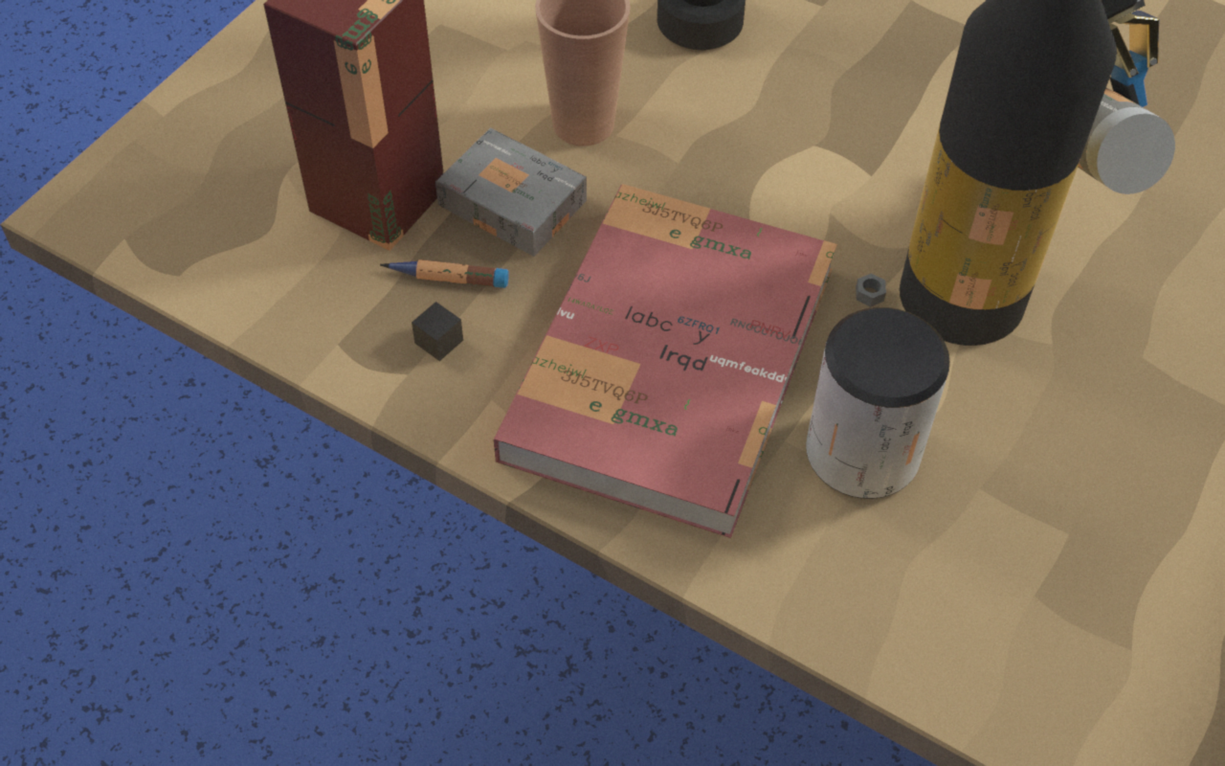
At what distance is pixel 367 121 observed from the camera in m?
1.003

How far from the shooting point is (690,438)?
0.983 meters

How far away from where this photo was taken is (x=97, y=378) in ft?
6.072

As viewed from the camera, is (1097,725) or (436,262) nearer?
(1097,725)

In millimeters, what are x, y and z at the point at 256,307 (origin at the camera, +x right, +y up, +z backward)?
(-247, 52, -1076)

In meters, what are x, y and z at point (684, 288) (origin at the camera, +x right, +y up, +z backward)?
(0.049, 0.064, -1.054)

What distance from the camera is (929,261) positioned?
3.352 ft

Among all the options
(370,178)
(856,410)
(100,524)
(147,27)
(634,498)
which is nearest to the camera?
(856,410)

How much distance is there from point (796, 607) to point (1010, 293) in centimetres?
25.7

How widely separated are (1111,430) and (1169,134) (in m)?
0.194

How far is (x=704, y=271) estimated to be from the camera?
1.063 metres

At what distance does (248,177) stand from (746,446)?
43.5 cm

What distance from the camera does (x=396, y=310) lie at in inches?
42.35

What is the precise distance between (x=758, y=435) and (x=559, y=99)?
310 mm

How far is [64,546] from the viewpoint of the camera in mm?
1718

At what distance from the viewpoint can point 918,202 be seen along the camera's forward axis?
3.737 feet
